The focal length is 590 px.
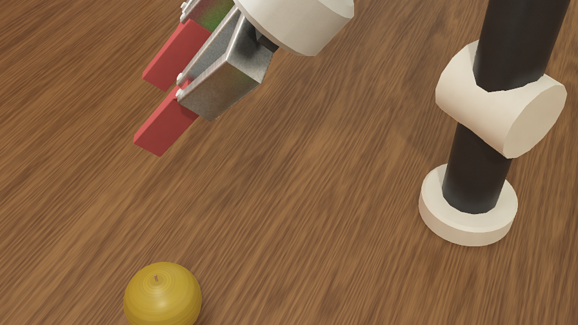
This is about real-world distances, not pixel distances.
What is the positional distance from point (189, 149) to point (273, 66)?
229 millimetres

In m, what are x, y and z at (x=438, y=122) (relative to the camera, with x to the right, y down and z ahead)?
(0.222, -0.060, 0.865)

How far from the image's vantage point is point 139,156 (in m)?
0.82

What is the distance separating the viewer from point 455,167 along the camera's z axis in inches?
26.38

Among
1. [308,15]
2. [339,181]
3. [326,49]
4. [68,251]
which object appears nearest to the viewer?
[308,15]

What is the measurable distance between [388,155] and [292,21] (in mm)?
583

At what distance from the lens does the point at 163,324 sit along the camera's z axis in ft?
1.91

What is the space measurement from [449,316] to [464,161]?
6.73 inches

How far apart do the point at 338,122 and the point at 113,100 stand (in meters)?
0.35

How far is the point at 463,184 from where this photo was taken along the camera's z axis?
0.67m

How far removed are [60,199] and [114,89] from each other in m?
0.23

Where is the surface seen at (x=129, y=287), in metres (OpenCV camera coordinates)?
(-0.164, 0.129, 0.599)

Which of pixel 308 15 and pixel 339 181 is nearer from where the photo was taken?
pixel 308 15

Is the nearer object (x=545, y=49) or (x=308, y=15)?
(x=308, y=15)

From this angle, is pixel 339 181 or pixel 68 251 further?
pixel 339 181

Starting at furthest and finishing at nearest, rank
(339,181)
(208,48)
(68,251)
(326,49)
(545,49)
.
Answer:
(326,49)
(339,181)
(68,251)
(545,49)
(208,48)

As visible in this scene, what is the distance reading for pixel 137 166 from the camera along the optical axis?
0.81 metres

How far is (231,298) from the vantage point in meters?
0.66

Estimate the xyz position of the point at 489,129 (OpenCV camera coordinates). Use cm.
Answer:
(19.9, -3.2, 57.9)

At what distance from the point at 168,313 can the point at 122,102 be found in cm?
43.2

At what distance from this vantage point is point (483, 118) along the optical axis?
582 millimetres

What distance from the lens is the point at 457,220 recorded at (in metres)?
0.69

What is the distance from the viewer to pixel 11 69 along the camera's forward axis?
978 millimetres
